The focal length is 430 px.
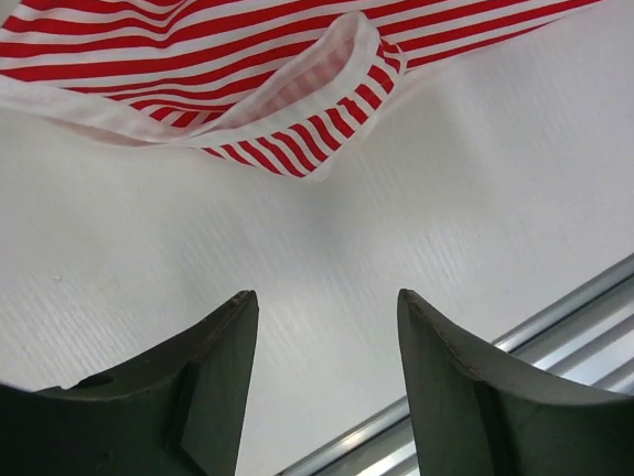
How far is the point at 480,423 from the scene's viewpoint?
6.7 centimetres

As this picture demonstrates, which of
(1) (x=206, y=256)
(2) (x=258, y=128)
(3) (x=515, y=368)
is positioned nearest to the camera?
(3) (x=515, y=368)

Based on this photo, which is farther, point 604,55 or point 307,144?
point 604,55

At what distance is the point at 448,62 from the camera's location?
250 millimetres

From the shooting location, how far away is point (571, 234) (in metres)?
0.278

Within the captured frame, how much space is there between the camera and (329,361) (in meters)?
0.259

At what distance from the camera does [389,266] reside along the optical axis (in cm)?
25.8

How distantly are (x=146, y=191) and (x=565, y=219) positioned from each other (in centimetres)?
25.7

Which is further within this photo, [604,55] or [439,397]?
[604,55]

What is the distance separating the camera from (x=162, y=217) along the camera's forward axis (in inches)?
9.16

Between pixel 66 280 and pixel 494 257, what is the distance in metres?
0.249

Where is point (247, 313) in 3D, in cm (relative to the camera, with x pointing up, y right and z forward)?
(-2.3, -2.1, 13.2)

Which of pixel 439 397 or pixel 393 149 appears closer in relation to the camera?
pixel 439 397

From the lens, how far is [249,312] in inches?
5.38

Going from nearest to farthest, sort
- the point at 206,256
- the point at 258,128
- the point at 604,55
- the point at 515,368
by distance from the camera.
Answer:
the point at 515,368, the point at 258,128, the point at 206,256, the point at 604,55

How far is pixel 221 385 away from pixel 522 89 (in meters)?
0.250

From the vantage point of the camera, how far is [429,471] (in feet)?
0.338

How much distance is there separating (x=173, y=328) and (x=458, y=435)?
19.4cm

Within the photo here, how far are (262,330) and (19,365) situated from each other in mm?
130

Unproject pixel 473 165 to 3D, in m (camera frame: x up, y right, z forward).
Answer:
(0.044, 0.095, 0.260)

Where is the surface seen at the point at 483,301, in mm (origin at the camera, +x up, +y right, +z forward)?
(-41, 106, 272)

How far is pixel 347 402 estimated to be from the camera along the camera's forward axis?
10.39 inches

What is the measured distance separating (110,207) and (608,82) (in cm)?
30.8
